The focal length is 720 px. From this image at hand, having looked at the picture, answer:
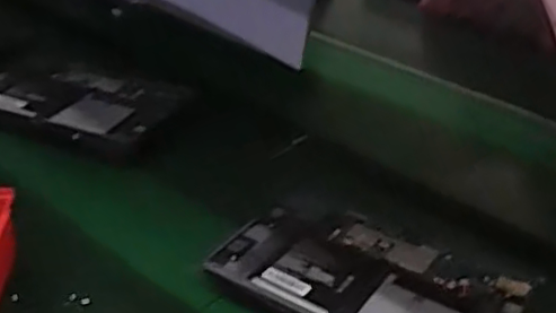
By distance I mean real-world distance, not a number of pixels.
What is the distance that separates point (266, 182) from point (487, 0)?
73.3cm

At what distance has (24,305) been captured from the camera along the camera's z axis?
590 mm

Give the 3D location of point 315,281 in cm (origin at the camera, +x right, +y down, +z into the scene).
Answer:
(3.2, 10.7, 61.4)

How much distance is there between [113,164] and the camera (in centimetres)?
84.8

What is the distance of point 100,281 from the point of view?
0.62 meters

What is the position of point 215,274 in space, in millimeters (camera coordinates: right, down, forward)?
(-53, 100, 610)

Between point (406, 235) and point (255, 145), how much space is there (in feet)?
0.89

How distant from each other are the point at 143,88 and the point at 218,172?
14.5cm

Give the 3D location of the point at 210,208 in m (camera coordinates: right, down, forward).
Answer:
(-0.085, 0.065, 0.905)

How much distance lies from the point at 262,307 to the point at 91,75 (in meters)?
0.50

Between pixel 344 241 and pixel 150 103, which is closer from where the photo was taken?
pixel 344 241

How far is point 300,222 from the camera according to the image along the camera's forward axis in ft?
2.26

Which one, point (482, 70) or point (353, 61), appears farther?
point (482, 70)

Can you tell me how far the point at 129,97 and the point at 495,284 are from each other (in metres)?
0.51

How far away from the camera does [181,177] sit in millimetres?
869

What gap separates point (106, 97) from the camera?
0.92 metres

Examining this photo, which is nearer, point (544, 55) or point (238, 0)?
point (238, 0)

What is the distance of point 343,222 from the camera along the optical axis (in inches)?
27.08

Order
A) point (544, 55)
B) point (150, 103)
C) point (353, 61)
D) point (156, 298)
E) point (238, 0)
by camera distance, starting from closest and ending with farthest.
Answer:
1. point (156, 298)
2. point (150, 103)
3. point (238, 0)
4. point (353, 61)
5. point (544, 55)

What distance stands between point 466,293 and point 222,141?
375mm

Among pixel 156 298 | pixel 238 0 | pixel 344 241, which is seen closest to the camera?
pixel 156 298

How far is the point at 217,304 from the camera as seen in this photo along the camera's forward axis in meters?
0.60

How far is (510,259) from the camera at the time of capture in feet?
2.16
